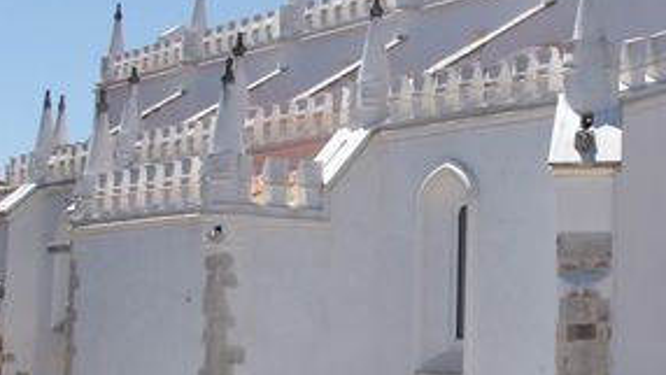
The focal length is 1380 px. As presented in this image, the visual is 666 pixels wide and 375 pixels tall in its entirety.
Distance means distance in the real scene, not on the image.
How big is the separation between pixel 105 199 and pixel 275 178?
4108 millimetres

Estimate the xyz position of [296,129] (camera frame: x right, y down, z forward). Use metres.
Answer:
(-0.60, -0.98, 23.56)

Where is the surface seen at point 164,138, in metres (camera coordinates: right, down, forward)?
(-3.19, -0.93, 26.69)

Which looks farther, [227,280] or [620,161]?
[227,280]

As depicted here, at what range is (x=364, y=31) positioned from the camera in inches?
1123

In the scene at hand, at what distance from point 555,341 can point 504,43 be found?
7346 mm

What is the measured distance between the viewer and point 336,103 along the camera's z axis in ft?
75.2

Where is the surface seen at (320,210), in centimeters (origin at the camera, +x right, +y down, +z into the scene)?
(-18, 33, 1992)

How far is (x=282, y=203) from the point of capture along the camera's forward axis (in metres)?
19.8

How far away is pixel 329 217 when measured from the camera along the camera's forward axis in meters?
19.9

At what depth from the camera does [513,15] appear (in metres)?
24.6

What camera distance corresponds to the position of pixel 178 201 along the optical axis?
20.6 m

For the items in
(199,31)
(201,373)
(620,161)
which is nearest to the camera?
(620,161)

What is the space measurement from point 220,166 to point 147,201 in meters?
2.40

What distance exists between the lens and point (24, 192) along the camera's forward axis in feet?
107

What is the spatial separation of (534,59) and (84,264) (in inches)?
343

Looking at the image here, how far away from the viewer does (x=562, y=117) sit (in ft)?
54.7

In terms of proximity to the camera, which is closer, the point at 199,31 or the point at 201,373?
the point at 201,373

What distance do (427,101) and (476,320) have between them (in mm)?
3567

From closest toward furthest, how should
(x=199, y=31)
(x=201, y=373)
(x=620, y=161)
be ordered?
(x=620, y=161) < (x=201, y=373) < (x=199, y=31)

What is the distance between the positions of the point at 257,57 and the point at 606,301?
57.0 feet

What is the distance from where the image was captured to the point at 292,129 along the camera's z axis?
23.7 meters
